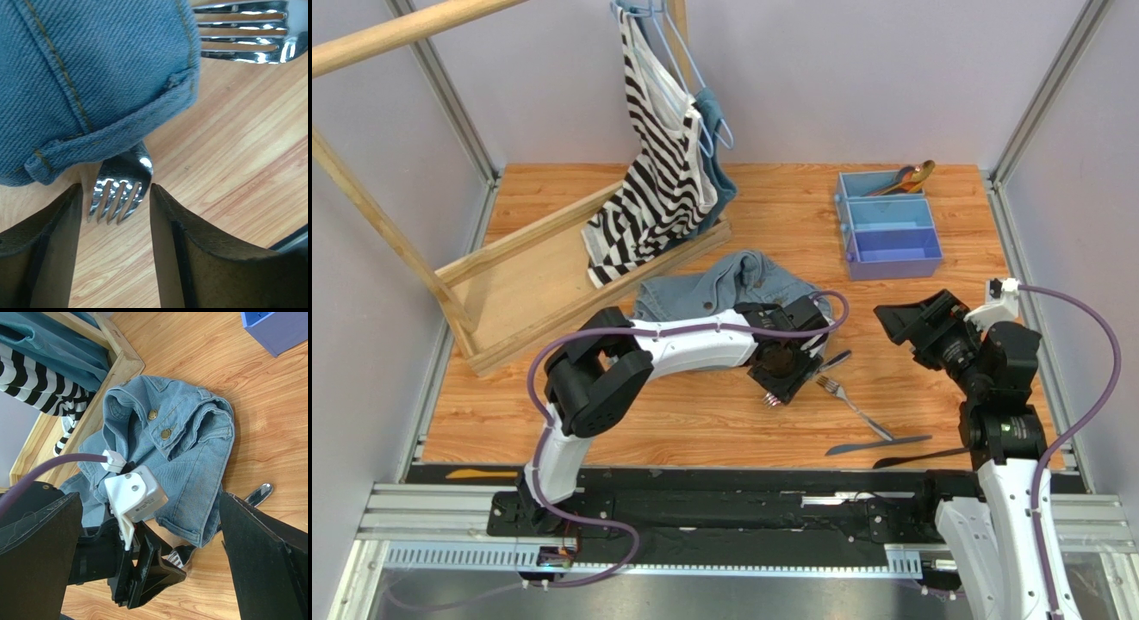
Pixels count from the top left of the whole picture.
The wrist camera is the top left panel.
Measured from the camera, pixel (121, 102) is 8.1 centimeters away.
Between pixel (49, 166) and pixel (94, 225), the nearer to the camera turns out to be pixel (49, 166).
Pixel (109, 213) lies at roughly 15.4 centimeters from the camera.
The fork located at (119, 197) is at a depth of 14.2 centimeters.
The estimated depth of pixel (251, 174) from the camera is 17.1 centimeters.
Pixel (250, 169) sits 16.8 centimeters from the camera.
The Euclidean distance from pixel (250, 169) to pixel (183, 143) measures 4.6 centimeters.
